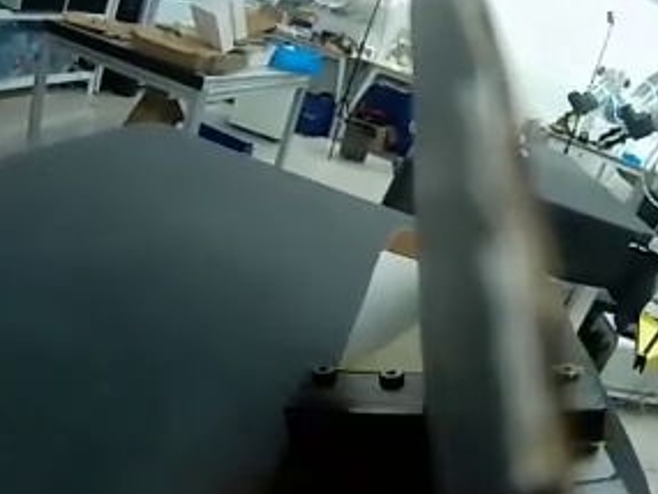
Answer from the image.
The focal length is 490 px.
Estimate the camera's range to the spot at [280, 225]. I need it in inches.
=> about 22.9 inches
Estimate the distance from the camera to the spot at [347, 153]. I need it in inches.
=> about 148.9 inches
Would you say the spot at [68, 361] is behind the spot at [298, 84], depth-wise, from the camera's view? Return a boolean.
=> false
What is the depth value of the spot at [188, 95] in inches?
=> about 51.3 inches
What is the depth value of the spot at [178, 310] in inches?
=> about 15.1 inches
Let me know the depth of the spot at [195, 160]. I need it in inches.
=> about 27.0 inches
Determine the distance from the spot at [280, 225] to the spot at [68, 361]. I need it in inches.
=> about 13.1 inches
